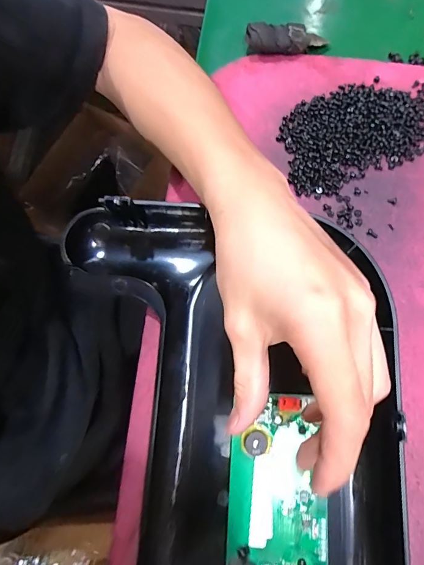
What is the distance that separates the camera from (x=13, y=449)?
1.339 feet

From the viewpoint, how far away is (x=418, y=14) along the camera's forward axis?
11.56 inches

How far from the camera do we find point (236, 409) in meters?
0.192

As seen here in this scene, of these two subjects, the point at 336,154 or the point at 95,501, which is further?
the point at 95,501

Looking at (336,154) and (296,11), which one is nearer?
(336,154)

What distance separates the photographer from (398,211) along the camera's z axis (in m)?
0.262

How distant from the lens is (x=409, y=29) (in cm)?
29.8

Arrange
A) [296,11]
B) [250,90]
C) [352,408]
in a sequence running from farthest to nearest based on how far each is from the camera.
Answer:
[296,11] → [250,90] → [352,408]

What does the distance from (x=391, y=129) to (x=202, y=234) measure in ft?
0.556

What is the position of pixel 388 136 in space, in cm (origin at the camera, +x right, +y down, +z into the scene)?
(14.0, -11.5, 26.4)

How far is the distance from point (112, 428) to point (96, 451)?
27 millimetres

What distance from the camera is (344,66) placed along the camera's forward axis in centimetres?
28.4

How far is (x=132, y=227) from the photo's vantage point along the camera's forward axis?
260mm

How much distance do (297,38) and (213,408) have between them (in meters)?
0.295

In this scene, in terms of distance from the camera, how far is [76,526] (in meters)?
0.813

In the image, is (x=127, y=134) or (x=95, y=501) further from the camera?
(x=127, y=134)

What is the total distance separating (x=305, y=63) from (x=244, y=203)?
19.0cm

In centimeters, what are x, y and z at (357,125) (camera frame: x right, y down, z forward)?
(11.4, -12.2, 26.3)

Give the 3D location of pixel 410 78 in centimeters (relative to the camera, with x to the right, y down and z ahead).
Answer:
(16.6, -17.1, 27.4)

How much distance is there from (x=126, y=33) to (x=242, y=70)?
0.091 metres

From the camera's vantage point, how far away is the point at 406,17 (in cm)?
29.7

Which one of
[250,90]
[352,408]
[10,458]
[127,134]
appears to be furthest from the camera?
[127,134]

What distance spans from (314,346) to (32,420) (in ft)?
1.220
